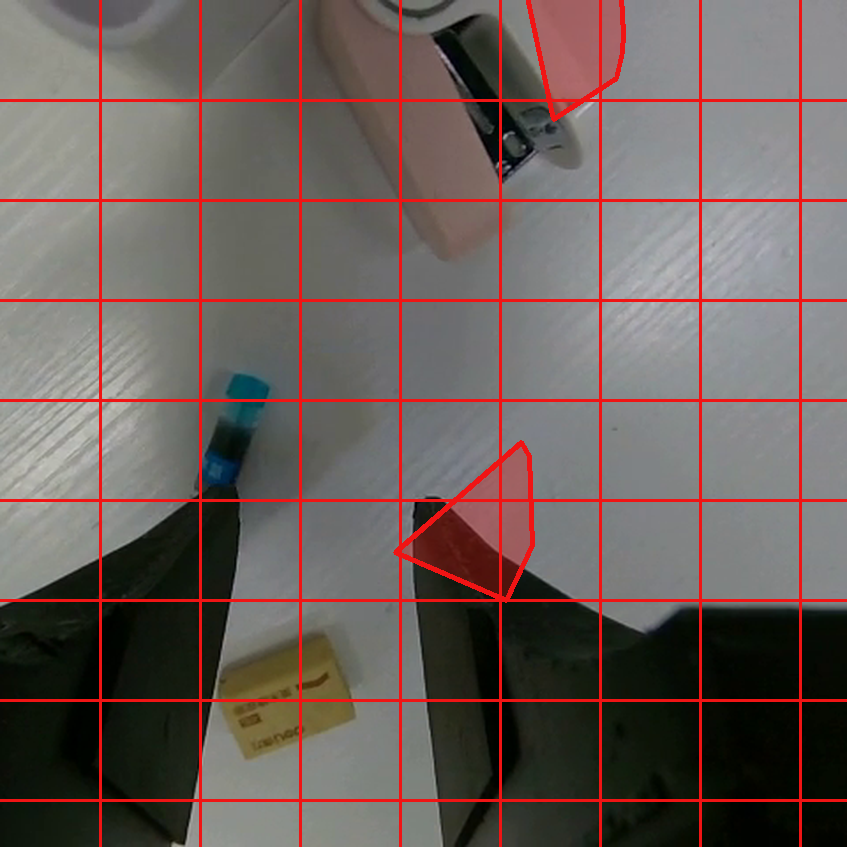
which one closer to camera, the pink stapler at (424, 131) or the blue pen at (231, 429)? the pink stapler
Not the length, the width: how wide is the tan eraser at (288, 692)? 33 mm
